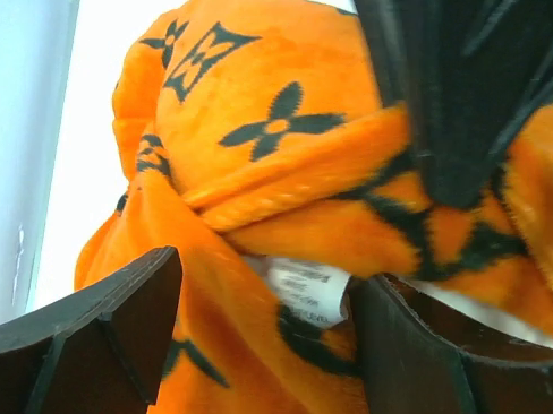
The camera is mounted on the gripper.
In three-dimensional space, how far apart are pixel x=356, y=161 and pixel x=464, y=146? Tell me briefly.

Somewhere around 1.1 in.

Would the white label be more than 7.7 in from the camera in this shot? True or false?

False

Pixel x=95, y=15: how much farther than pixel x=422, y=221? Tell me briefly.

Estimated 22.3 in.

